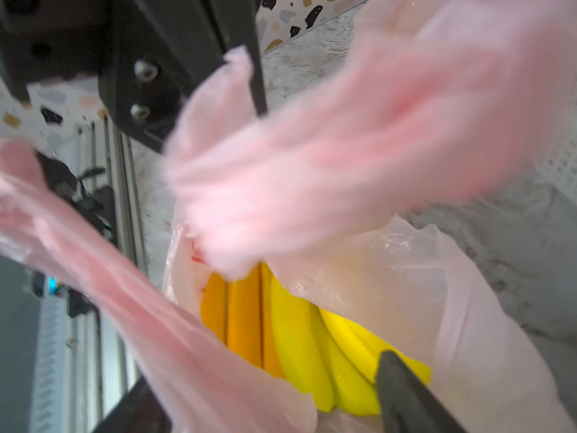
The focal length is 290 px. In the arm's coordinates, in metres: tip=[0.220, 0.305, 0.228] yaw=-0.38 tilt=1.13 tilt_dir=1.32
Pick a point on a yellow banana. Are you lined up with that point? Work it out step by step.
Yellow banana: pixel (355, 395)
Where the gripper would land if lowered straight down: (327, 405)
Offset right in the picture ~ 0.019 m
Offset up in the picture ~ 0.006 m
Picture right, in the arm's axes = (cos(yaw), sin(yaw)) = (cos(-0.38), sin(-0.38)) = (0.929, -0.371)
Picture up, in the arm's axes = (-sin(yaw), cos(yaw)) = (0.371, 0.929)
Move = offset right * picture right + offset up * picture up = 0.019 * (0.929, -0.371) + 0.006 * (0.371, 0.929) = (0.020, -0.001) m
Goal = tip + move = (0.220, 0.305) + (0.020, -0.001) = (0.240, 0.304) m
Distance to move = sqrt(0.020**2 + (-0.001)**2) = 0.02002 m
Lined up (within 0.02 m)? 0.02002 >= 0.02, so no
